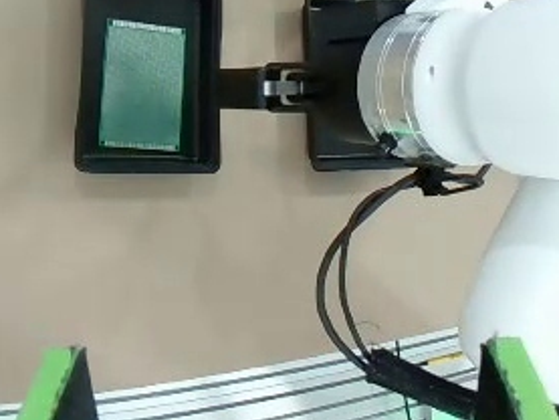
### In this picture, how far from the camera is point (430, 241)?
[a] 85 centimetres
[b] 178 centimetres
[a] 85 centimetres

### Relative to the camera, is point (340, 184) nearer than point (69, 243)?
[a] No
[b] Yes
[a] No

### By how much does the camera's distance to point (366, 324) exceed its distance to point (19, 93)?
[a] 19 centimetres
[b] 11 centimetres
[a] 19 centimetres

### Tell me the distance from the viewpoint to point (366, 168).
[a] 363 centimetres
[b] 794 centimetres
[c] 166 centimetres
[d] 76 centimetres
[d] 76 centimetres

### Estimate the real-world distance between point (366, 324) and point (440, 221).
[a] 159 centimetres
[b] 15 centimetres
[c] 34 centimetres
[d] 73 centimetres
[b] 15 centimetres

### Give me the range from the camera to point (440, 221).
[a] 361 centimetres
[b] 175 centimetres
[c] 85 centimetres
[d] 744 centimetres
[c] 85 centimetres

